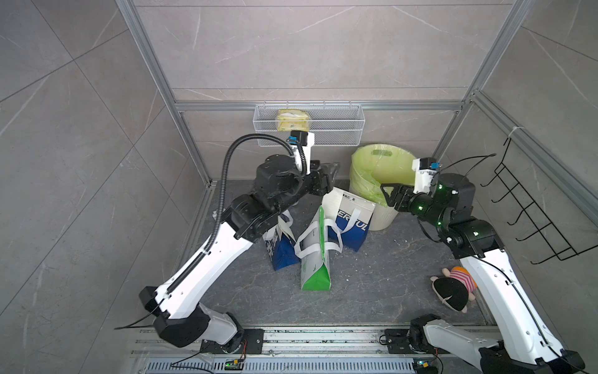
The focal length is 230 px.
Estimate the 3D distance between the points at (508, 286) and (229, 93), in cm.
101.4
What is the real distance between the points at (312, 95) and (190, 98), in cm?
49.8
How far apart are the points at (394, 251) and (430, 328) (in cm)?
37.2
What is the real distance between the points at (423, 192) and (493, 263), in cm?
21.3
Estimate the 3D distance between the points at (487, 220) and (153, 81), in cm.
135.8
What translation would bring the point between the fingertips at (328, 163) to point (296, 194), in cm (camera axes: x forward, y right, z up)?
-10.5, -7.8, -8.3
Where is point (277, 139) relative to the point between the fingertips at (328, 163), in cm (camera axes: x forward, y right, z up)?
-12.6, -11.8, 2.8
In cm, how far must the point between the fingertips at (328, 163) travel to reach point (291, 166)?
20.0
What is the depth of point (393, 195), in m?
0.588
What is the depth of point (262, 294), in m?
0.852
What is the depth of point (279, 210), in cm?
45.8
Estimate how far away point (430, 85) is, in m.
0.892
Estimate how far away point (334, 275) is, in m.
0.902
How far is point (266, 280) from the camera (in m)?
0.891
